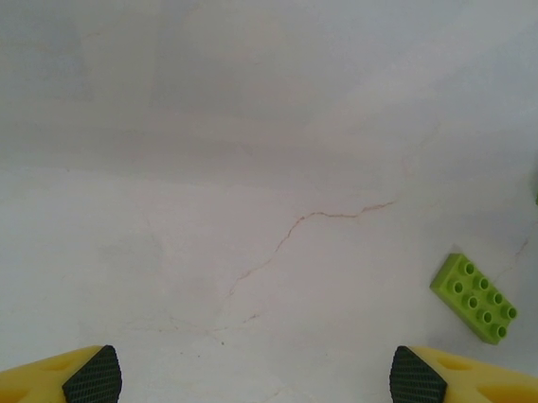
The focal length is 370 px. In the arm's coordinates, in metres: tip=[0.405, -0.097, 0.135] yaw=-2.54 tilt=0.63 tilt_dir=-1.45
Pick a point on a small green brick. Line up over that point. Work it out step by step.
Small green brick: pixel (458, 284)
Going straight down, the gripper lands at: (187, 312)
Gap right in the image ≈ 0.180 m
Gap up in the image ≈ 0.010 m
Image right, in the arm's axes = (cos(yaw), sin(yaw)) = (cos(-2.54), sin(-2.54)) = (-0.824, -0.566)
Image up, in the arm's axes = (-sin(yaw), cos(yaw)) = (0.566, -0.824)
Move = gap right * image right + gap up * image up = 0.180 * (-0.824, -0.566) + 0.010 * (0.566, -0.824) = (-0.143, -0.110) m
Goal = tip + move = (0.405, -0.097) + (-0.143, -0.110) = (0.262, -0.207) m
Length of the move = sqrt((-0.143)^2 + (-0.110)^2) = 0.180 m
Already lined up (within 0.02 m)? 0.180 >= 0.02, so no
